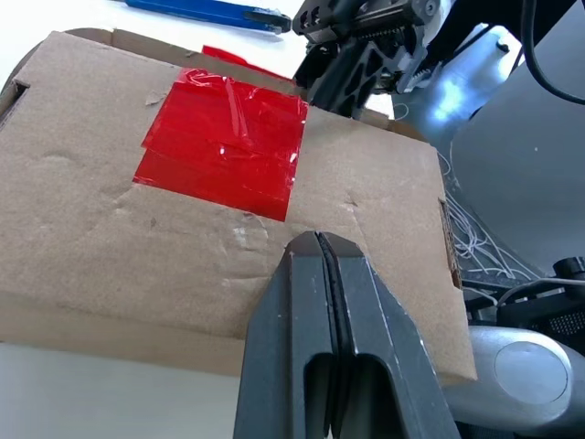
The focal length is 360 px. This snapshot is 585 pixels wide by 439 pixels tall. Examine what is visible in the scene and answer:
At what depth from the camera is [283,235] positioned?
105mm

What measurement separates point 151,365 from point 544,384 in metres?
0.345

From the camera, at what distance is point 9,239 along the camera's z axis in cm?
8.2

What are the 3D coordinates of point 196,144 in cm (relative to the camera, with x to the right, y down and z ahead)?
(-3.0, -2.4, 11.2)

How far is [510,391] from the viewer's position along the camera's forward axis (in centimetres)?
31.2

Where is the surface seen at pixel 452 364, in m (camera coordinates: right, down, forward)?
(0.046, 0.041, 0.102)

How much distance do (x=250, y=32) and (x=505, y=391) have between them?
371 mm

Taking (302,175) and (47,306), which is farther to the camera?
(302,175)

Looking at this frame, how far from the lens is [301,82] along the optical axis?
15.3 cm

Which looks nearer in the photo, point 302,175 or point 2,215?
point 2,215

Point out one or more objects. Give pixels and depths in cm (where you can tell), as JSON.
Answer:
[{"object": "tape", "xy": [225, 141], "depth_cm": 11.7}, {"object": "blue cutter", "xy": [206, 10]}]

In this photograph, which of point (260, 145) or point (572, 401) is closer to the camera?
point (260, 145)

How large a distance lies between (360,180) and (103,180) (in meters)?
0.082

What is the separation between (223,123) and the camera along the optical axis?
0.400 ft

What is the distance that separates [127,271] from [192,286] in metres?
0.016

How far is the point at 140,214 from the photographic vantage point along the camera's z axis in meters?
0.097

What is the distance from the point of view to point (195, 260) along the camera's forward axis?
0.095m

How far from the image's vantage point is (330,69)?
0.142 meters
